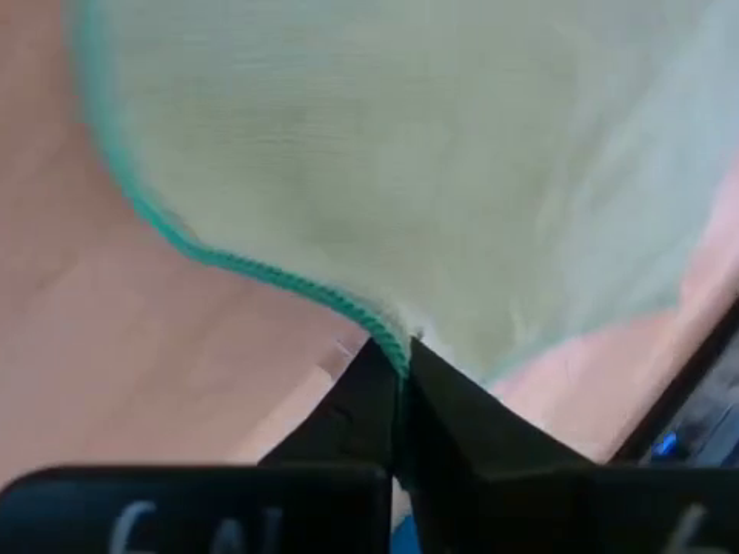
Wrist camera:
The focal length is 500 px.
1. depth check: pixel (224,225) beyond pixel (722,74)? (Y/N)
N
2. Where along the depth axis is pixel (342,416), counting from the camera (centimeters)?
6.9
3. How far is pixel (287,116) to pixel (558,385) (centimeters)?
26.8
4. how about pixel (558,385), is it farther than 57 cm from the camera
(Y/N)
N
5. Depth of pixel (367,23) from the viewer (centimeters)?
14.6
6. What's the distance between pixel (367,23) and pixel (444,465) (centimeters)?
12.7
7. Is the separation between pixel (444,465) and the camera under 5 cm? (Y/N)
N
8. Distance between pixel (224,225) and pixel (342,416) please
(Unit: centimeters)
9.3
